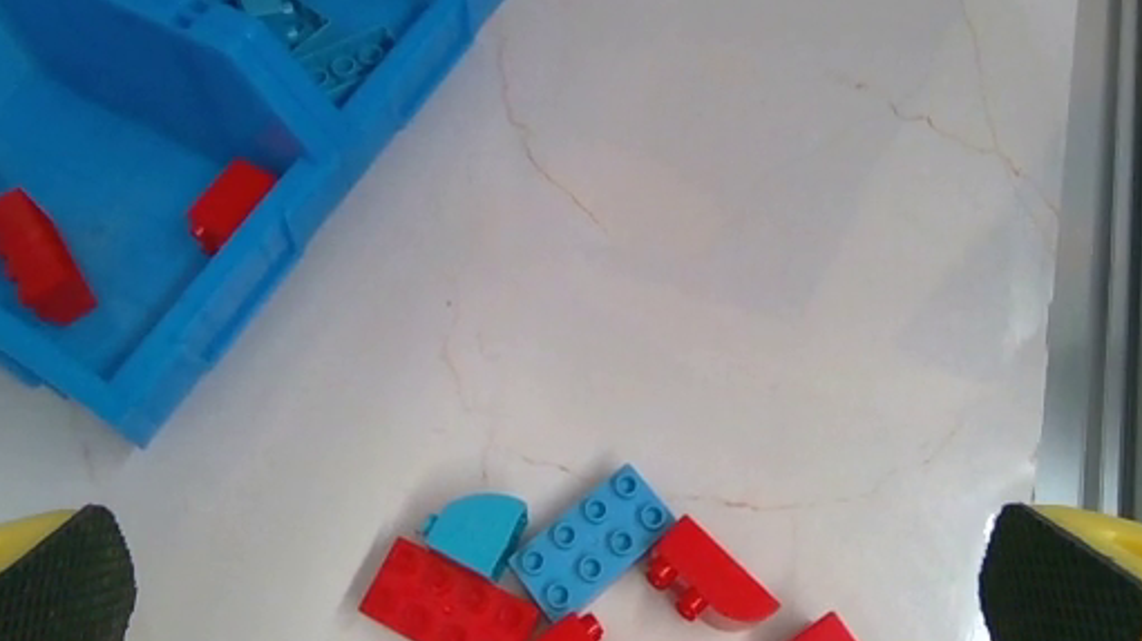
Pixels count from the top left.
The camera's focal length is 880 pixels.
Q1. To centre the blue tray at pixel (36,10) by extending the frame, which side should I extend, right or left?
A1. Left.

Q2. Suppose a half-photo thumbnail must exclude the blue tray at pixel (36,10). Which half, left or right, should it show?
A2. Right.

